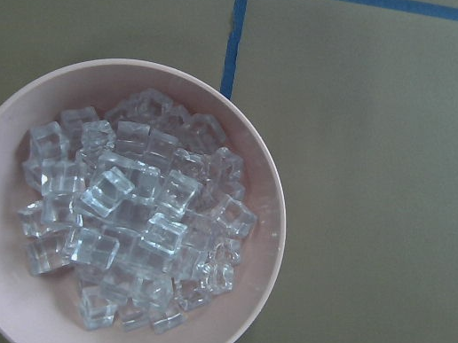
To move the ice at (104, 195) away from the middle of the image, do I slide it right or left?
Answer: left
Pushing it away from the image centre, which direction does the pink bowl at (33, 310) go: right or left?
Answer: left
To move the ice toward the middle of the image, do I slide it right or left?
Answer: right
